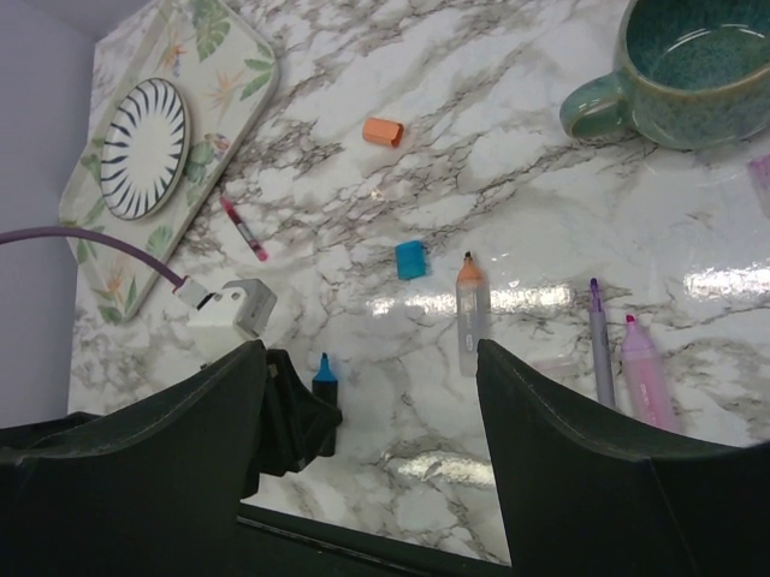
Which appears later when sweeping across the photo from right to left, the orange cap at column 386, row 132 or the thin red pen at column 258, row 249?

the thin red pen

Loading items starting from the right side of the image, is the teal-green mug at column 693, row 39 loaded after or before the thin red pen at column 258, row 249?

before

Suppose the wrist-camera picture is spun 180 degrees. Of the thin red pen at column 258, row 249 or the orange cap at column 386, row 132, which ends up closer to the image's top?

the thin red pen

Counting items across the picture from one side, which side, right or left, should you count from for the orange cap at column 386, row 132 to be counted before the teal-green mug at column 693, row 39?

left

